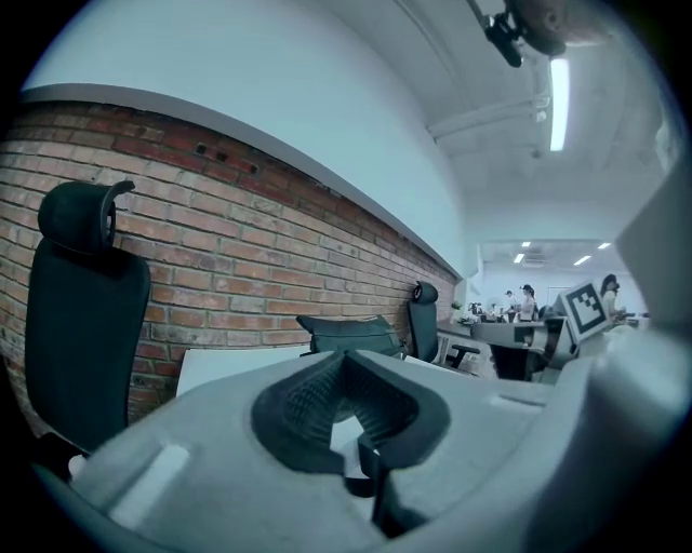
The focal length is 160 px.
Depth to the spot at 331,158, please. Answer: Approximately 0.518 m.
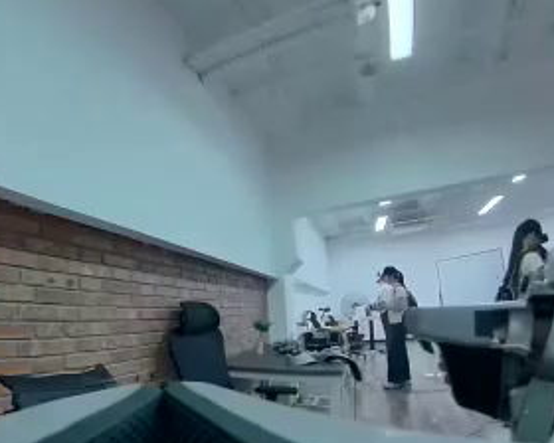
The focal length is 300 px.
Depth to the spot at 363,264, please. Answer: Approximately 6.382 m.
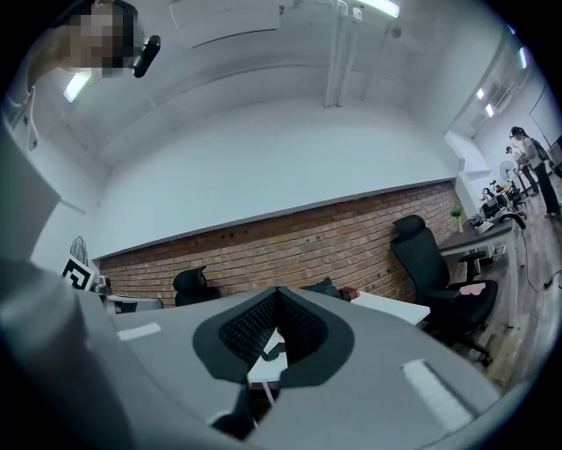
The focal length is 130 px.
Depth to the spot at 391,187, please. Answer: Approximately 0.924 m.
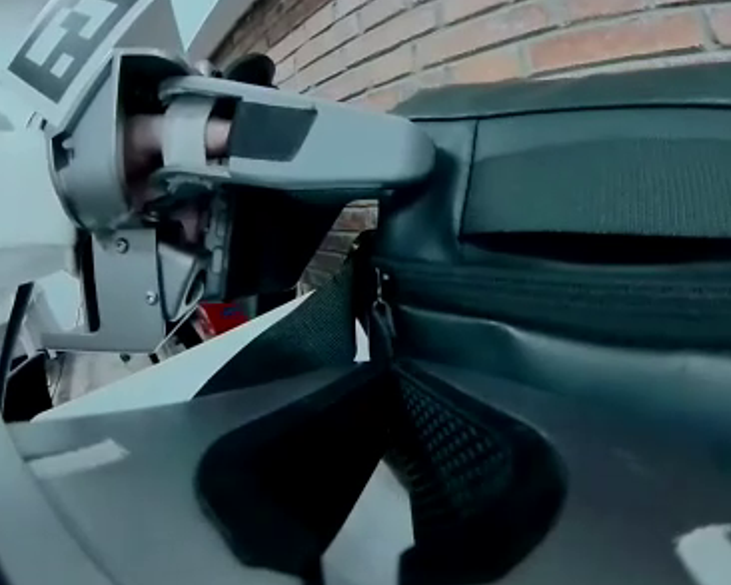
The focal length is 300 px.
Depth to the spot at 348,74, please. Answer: Approximately 0.503 m.
